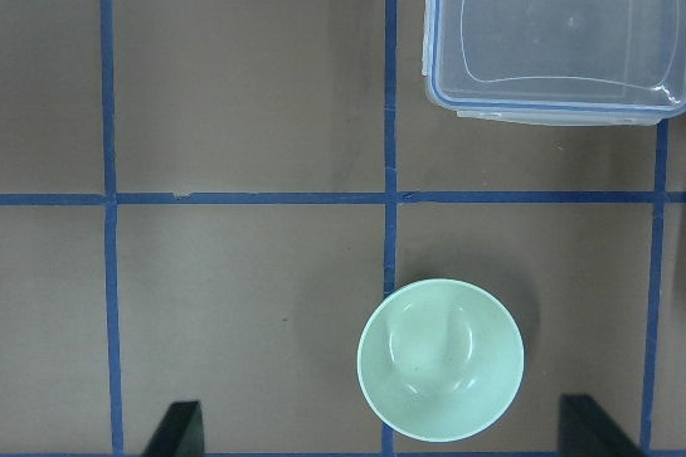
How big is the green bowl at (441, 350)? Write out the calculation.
True size ≈ 13.4 cm
Edges: (358, 360), (522, 360)
Apparent size = 522 - 358 = 164 px
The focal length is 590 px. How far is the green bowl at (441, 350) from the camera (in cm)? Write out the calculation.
Depth = focal length × true size / apparent size = 590 × 13.4 / 164 = 48.2 cm
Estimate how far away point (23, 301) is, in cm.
52.4
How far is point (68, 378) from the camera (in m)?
0.53
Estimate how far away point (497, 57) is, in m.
0.43
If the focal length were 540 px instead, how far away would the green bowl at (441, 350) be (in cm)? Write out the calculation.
Depth = focal length × true size / apparent size = 540 × 13.4 / 164 = 44.1 cm
